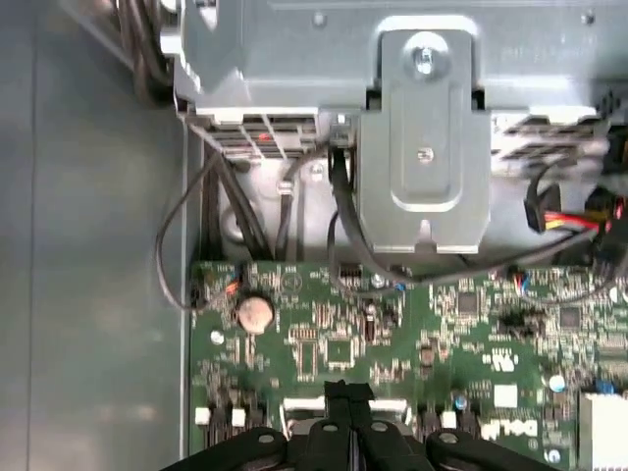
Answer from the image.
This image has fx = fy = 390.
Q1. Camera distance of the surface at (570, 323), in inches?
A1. roughly 8.7 inches

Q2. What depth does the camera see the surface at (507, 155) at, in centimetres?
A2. roughly 21.7 centimetres

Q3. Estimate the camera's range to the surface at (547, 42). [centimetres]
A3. roughly 14.3 centimetres

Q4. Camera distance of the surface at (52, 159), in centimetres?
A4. roughly 12.0 centimetres

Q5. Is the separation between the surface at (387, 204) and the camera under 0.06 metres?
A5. no

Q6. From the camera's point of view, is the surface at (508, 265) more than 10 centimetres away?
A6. yes

